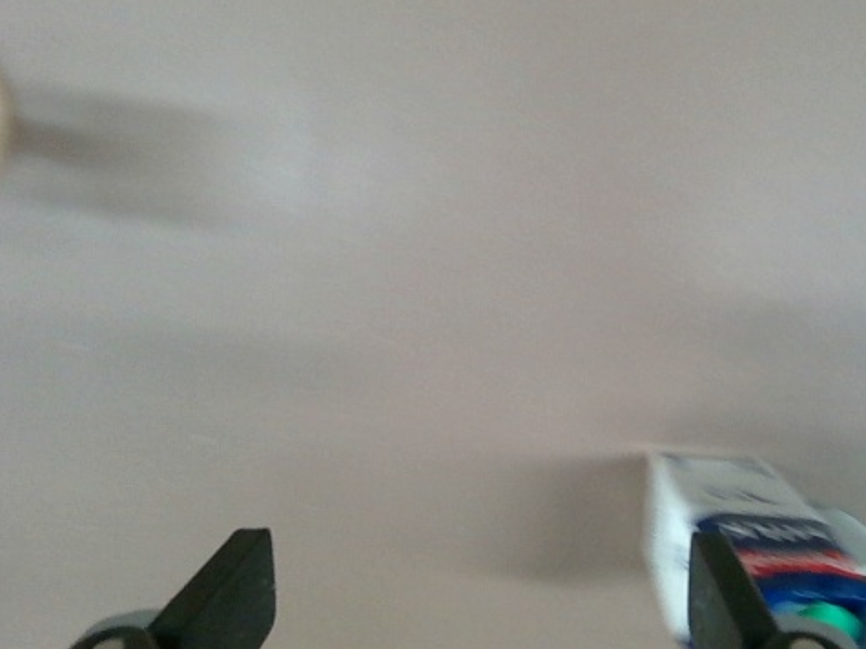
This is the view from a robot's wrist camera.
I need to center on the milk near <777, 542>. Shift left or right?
right

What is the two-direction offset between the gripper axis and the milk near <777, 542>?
right: 133mm, down: 68mm

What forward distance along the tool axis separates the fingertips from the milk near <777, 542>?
approximately 173mm

